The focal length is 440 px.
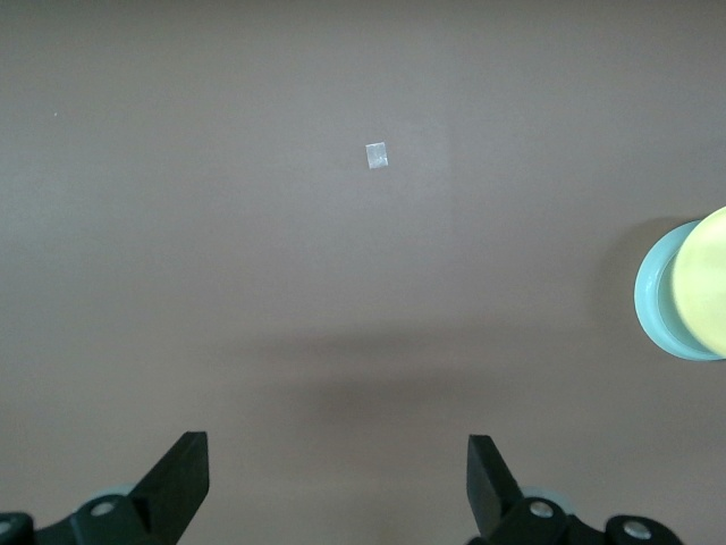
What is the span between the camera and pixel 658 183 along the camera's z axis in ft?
1.761

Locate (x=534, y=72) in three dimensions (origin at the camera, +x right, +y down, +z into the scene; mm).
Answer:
(203, -248, 527)

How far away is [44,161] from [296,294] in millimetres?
371

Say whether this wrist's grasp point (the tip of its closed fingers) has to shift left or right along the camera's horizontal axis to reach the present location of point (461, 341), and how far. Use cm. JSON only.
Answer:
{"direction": "right", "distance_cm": 13.3}

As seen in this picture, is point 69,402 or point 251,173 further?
point 69,402

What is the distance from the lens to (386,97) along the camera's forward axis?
539 mm

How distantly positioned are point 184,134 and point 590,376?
0.609m

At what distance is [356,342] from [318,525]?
0.270m

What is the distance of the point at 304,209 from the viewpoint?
560 millimetres

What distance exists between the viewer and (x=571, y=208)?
54.4 centimetres

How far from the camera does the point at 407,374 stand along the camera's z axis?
0.580 meters

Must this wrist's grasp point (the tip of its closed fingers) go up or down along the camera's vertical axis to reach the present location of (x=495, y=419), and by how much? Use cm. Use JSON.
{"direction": "down", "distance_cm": 12.6}

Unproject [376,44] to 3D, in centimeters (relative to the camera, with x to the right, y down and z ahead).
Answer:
(1.2, -28.2, 53.1)

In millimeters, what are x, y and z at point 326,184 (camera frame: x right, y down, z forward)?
(-51, -117, 555)

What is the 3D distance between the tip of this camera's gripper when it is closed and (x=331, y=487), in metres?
0.497

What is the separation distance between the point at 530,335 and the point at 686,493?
11.99 inches

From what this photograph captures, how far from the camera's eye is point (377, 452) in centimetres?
59.5

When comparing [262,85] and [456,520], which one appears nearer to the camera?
[262,85]

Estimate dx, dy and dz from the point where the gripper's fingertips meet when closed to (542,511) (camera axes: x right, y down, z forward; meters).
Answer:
(0.052, -0.007, -0.062)

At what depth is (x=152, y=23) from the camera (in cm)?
53.9

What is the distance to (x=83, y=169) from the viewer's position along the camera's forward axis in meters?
0.566

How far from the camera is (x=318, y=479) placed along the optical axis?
60.4 cm

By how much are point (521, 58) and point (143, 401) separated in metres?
0.661

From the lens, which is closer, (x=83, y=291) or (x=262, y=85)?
(x=262, y=85)

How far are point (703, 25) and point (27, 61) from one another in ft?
2.700
